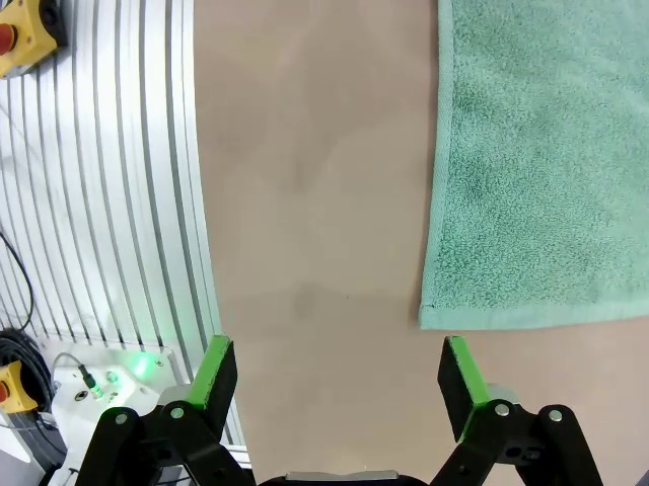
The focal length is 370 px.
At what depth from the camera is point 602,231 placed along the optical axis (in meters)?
0.201

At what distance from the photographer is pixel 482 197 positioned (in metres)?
0.197

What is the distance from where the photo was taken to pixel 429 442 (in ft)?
0.896

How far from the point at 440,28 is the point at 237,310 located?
20.5cm

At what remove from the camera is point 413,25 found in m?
0.164

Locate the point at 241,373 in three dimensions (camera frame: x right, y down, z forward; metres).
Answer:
(-0.060, 0.087, 0.248)

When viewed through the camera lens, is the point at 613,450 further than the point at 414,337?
Yes

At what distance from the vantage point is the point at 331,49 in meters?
0.170

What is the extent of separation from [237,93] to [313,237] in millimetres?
91

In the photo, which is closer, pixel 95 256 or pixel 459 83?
pixel 459 83

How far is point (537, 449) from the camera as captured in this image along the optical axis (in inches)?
3.12

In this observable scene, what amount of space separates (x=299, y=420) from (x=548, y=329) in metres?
0.199

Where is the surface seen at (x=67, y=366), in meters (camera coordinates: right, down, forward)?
(-0.367, 0.163, 0.411)

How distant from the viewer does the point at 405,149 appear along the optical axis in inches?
7.45

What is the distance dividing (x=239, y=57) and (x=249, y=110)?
0.030 m

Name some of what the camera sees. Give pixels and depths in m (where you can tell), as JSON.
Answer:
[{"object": "towel", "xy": [547, 152], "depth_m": 0.185}, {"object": "yellow box", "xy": [25, 35]}]

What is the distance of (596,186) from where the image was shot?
19.0cm

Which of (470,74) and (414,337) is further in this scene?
(414,337)
